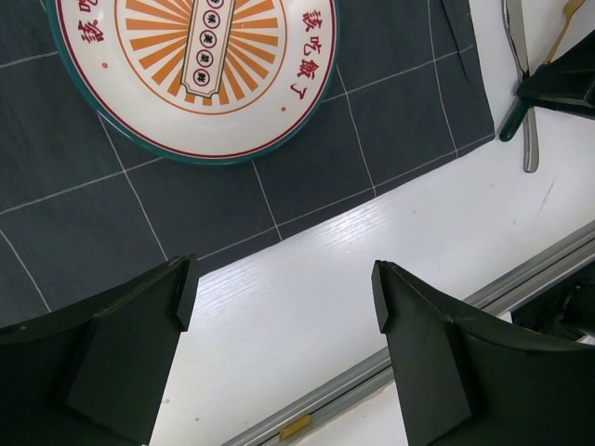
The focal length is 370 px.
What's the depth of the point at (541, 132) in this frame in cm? about 40.1 centimetres
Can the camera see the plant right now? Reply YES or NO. NO
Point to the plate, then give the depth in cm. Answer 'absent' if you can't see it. (195, 74), 27.6 centimetres
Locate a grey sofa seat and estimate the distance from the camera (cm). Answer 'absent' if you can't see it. absent
